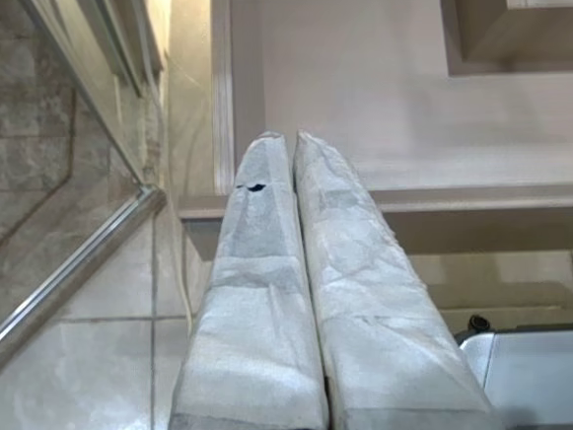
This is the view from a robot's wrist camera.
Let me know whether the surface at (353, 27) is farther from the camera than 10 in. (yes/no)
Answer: Yes
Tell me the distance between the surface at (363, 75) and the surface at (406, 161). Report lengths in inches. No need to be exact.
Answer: Around 4 in, point to point.
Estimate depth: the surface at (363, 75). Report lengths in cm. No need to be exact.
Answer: Somewhere near 63 cm.
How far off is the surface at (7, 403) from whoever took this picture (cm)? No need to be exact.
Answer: That's 74 cm.
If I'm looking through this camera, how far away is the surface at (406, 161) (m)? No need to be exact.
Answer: About 0.61 m from the camera.
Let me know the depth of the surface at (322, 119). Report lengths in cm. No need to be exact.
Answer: Depth: 61 cm.
